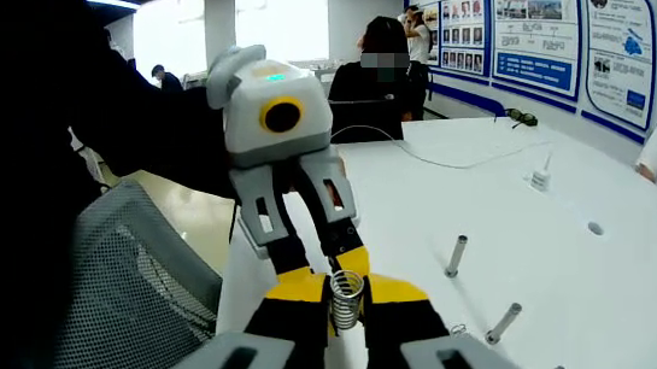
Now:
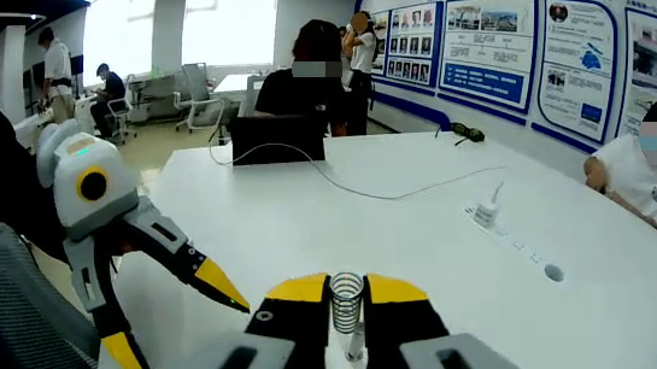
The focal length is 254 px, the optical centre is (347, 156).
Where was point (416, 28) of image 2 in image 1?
[466, 18]
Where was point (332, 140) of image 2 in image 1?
[407, 123]
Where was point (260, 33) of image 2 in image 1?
[314, 29]
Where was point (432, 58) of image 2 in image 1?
[484, 48]
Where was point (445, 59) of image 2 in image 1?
[497, 49]
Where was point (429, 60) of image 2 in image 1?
[482, 50]
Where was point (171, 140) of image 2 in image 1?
hidden
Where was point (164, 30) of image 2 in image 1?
[214, 31]
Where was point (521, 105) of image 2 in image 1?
[571, 93]
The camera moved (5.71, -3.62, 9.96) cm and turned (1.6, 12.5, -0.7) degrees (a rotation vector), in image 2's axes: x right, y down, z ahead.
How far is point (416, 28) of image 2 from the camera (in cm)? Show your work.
In image 1: (466, 18)
Lens distortion: too large to triangulate
Depth by eye: about 286.8 cm
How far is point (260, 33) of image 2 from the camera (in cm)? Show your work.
In image 1: (314, 29)
Lens distortion: too large to triangulate
Depth by eye: about 389.6 cm
